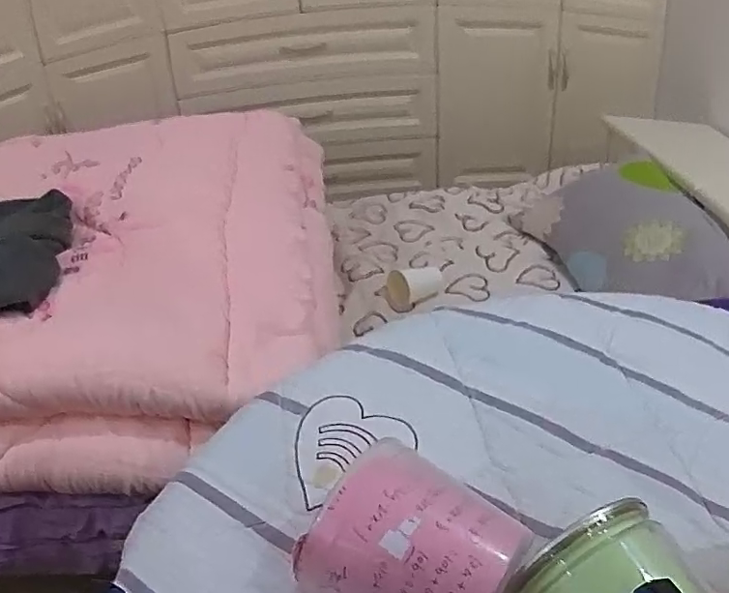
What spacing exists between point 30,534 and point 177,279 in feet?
1.339

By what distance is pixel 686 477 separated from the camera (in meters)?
0.258

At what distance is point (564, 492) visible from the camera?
0.257m

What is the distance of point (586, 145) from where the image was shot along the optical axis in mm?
1933

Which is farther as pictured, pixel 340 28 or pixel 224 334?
pixel 340 28

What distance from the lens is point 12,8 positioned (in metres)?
1.414

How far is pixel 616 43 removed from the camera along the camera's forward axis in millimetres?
1735

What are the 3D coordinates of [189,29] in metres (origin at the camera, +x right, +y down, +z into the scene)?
(-0.500, -0.800, 1.576)

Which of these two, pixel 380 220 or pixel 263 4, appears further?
pixel 263 4

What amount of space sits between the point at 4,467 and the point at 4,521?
0.111 m

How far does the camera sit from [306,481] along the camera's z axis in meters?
0.271

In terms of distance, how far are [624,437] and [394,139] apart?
1.673 metres

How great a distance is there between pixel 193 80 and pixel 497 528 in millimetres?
1736

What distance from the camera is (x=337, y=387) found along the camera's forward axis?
1.051 ft

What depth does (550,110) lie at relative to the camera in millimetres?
1857

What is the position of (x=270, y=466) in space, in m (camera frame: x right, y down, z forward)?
(-0.046, 0.082, 0.280)

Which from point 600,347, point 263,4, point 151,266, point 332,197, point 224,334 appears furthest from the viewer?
point 332,197

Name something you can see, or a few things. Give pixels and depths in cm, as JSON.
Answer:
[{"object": "folded pink quilt", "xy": [119, 319], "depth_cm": 68.5}]
